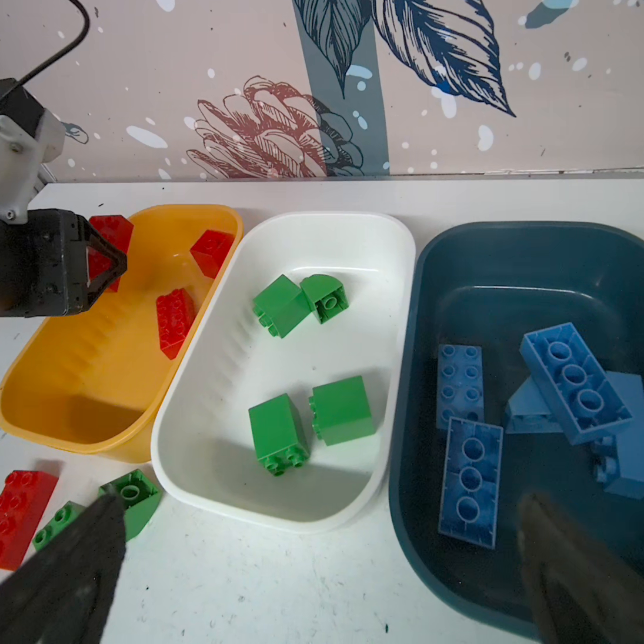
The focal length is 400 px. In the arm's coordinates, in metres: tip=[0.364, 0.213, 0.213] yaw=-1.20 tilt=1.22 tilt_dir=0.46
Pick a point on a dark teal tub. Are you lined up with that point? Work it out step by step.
Dark teal tub: at (506, 280)
Going straight down, the gripper lands at: (397, 606)
Gap right in the image ≈ 0.123 m
Gap up in the image ≈ 0.205 m
Image right, in the arm's axes = (cos(yaw), sin(yaw)) = (cos(-1.20), sin(-1.20)) = (0.362, -0.932)
Image up, in the arm's axes = (-sin(yaw), cos(yaw)) = (0.932, 0.362)
Move = gap right × image right + gap up × image up = 0.123 × (0.362, -0.932) + 0.205 × (0.932, 0.362) = (0.236, -0.040) m
New position = tip + move = (0.364, 0.213) + (0.236, -0.040) = (0.600, 0.173) m
Length of the move = √(0.236² + (-0.040)²) = 0.239 m
Lined up (within 0.02 m)? 0.239 ≥ 0.02, so no
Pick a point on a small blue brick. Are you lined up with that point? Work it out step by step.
Small blue brick: at (471, 480)
Going straight down, the gripper lands at: (397, 606)
Gap right in the image ≈ 0.055 m
Gap up in the image ≈ 0.054 m
Image right, in the arm's axes = (cos(yaw), sin(yaw)) = (cos(-1.20), sin(-1.20)) = (0.362, -0.932)
Image up, in the arm's axes = (-sin(yaw), cos(yaw)) = (0.932, 0.362)
Move = gap right × image right + gap up × image up = 0.055 × (0.362, -0.932) + 0.054 × (0.932, 0.362) = (0.070, -0.032) m
New position = tip + move = (0.364, 0.213) + (0.070, -0.032) = (0.434, 0.181) m
Length of the move = √(0.070² + (-0.032)²) = 0.077 m
Lined up (within 0.02 m)? 0.077 ≥ 0.02, so no
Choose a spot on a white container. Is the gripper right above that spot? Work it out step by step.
White container: at (239, 368)
Going straight down, the gripper lands at: (397, 606)
Gap right in the image ≈ -0.119 m
Gap up in the image ≈ 0.162 m
Image right, in the arm's axes = (cos(yaw), sin(yaw)) = (cos(-1.20), sin(-1.20)) = (0.362, -0.932)
Image up, in the arm's axes = (-sin(yaw), cos(yaw)) = (0.932, 0.362)
Move = gap right × image right + gap up × image up = -0.119 × (0.362, -0.932) + 0.162 × (0.932, 0.362) = (0.108, 0.170) m
New position = tip + move = (0.364, 0.213) + (0.108, 0.170) = (0.472, 0.383) m
Length of the move = √(0.108² + 0.170²) = 0.201 m
Lined up (within 0.02 m)? 0.201 ≥ 0.02, so no
